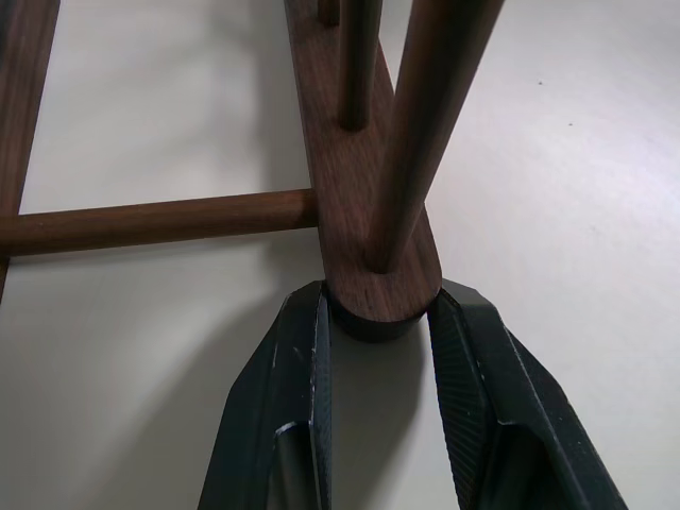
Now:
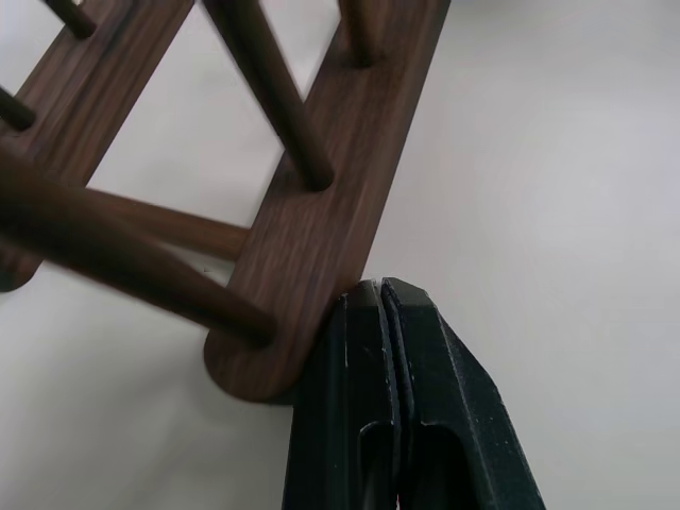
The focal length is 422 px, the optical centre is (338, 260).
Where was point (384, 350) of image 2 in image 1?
on the gripper
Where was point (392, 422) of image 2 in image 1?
on the gripper
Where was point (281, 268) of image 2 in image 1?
moved
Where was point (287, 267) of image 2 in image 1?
moved
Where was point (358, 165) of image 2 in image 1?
moved
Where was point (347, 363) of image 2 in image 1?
on the gripper
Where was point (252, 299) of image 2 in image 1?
on the gripper
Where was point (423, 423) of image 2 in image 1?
on the gripper
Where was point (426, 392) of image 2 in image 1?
on the gripper
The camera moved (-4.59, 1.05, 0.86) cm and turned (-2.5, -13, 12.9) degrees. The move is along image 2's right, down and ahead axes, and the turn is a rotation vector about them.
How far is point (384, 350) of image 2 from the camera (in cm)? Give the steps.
Match in image 1: it moves with the camera, so can't triangulate
Estimated depth ≈ 6.7 cm
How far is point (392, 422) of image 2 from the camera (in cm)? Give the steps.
Match in image 1: it moves with the camera, so can't triangulate
Estimated depth ≈ 5.7 cm
